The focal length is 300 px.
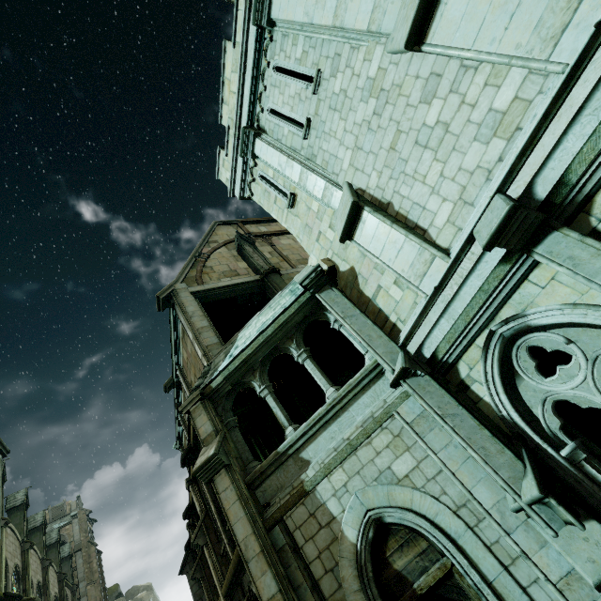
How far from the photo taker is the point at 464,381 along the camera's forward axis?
5.65 meters

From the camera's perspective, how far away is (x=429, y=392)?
5.64m

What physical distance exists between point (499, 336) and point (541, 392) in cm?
109

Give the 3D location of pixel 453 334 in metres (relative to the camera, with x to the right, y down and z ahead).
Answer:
(2.72, 0.61, 5.36)

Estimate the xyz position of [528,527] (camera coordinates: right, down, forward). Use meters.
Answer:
(3.54, 3.53, 4.67)

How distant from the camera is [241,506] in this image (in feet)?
20.7

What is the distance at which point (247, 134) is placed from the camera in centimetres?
975

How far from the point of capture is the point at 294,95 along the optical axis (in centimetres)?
827

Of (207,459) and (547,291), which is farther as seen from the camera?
(207,459)

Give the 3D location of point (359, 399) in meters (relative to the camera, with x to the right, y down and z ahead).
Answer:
(1.32, 2.22, 6.74)

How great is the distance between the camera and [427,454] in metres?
5.63

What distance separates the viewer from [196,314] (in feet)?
38.4

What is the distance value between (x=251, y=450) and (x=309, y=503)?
33.3 ft

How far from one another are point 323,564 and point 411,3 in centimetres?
966

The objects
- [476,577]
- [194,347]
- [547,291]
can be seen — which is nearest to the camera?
[547,291]

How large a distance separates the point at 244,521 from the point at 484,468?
470 cm

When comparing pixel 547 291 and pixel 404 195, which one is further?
pixel 404 195

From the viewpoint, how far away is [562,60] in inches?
138

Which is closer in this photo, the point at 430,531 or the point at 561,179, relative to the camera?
the point at 561,179

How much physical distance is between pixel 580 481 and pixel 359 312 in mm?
4464

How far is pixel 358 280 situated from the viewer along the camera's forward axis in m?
7.42

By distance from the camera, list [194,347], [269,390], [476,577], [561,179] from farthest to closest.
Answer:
[194,347] > [269,390] > [476,577] > [561,179]

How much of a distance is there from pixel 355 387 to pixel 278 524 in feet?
10.4
